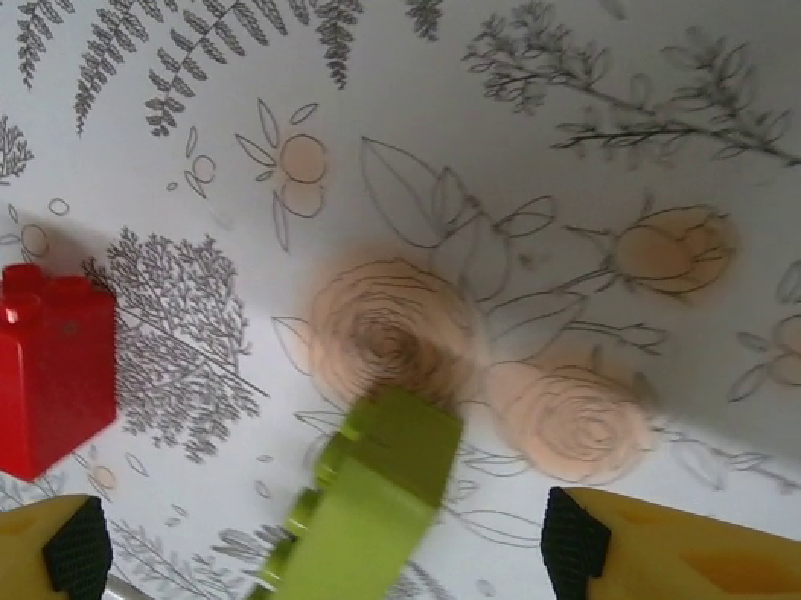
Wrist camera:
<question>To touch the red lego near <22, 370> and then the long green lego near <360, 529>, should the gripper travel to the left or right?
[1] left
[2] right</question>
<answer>2</answer>
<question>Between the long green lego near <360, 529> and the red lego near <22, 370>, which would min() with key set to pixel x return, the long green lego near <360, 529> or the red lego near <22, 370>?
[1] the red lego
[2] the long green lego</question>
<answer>1</answer>
